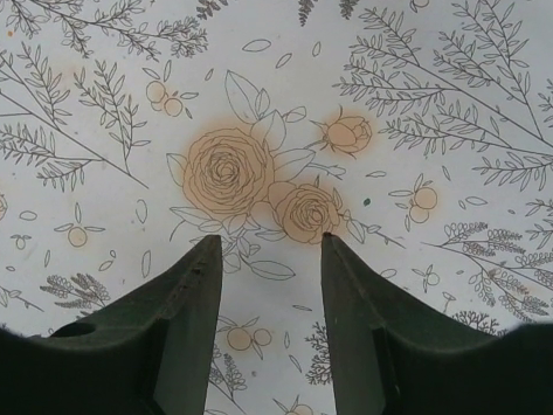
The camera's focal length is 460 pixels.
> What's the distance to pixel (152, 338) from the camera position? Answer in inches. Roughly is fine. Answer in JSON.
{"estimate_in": 3}
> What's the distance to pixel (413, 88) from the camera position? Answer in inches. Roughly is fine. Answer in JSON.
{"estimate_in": 8}
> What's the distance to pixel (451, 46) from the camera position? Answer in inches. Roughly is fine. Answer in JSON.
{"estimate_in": 8}
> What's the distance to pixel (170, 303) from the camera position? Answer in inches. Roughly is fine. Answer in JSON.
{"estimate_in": 4}
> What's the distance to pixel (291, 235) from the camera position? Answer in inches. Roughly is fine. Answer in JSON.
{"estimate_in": 8}
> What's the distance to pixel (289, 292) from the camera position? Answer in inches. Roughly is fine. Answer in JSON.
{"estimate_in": 8}
